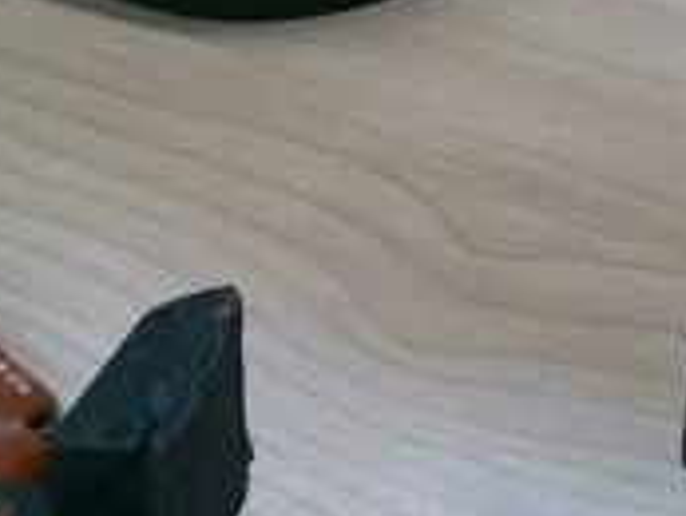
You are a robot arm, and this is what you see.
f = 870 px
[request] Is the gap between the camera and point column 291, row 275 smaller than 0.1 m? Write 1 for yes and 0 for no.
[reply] 0
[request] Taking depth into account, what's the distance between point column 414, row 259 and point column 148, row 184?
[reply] About 6.5 cm
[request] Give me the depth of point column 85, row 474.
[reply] About 6.9 cm
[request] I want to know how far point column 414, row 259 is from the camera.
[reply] About 17.4 cm
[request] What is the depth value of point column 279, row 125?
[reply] About 20.3 cm
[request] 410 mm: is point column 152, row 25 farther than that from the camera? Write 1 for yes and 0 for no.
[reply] 0
